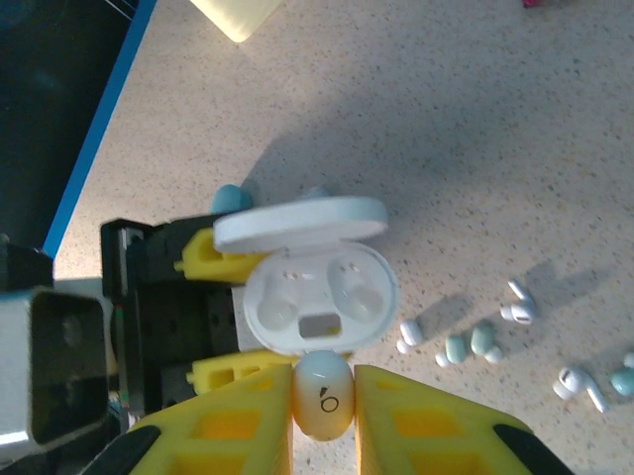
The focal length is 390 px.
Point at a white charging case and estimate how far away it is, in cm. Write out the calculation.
Position in the image: (324, 292)
Edge pixels: (244, 288), (389, 266)
Span in the image = √((389 − 244)² + (288 − 266)²) = 147 px
Real span ≈ 5.6 cm
Depth = focal length × real span / span in the image = 390 × 5.6 / 147 = 14.9 cm
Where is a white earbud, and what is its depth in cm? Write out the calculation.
Position in the image: (522, 312)
Edge pixels: (516, 321), (525, 289)
Span in the image = √((525 − 516)² + (321 − 289)²) = 33 px
Real span ≈ 2.5 cm
Depth = focal length × real span / span in the image = 390 × 2.5 / 33 = 29.5 cm
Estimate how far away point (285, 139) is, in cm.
42.5
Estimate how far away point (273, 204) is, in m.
0.413
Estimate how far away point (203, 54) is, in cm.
52.6
